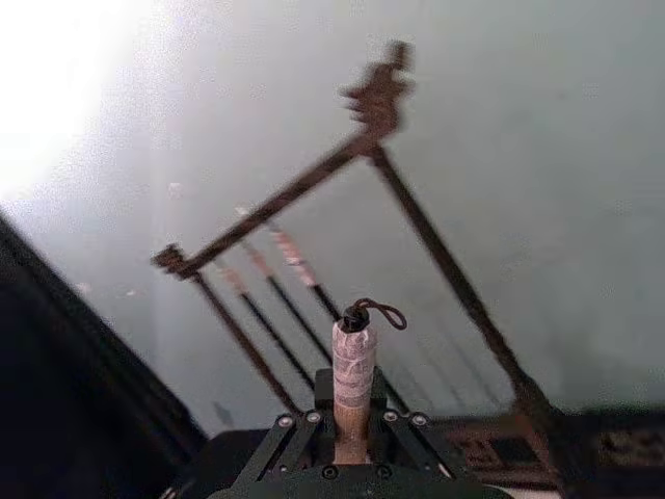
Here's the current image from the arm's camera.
how far point x=646, y=469 from the brush seen at x=353, y=366
1) 35cm 2) 56cm
Answer: 1) 35cm
Distance from point x=306, y=154 to point x=64, y=327?
1) 124cm 2) 83cm
Answer: 2) 83cm
Find the distance between point x=646, y=469 and the camera.
1) 32cm 2) 68cm 3) 144cm 4) 304cm
Answer: 1) 32cm
I need to know: is the brush seen at x=353, y=366 over 5.8cm from the camera?
1) No 2) Yes
Answer: 2) Yes
Hey, which is nearer the camera, point x=56, y=208 or point x=64, y=327?
1) point x=56, y=208 2) point x=64, y=327
Answer: 1) point x=56, y=208
Compare the depth of point x=107, y=441 and point x=306, y=154; which is closer to the camera?
1) point x=306, y=154 2) point x=107, y=441
Answer: 1) point x=306, y=154
Point x=533, y=38 is how far from the camera?
1) 44cm 2) 27cm
Answer: 2) 27cm
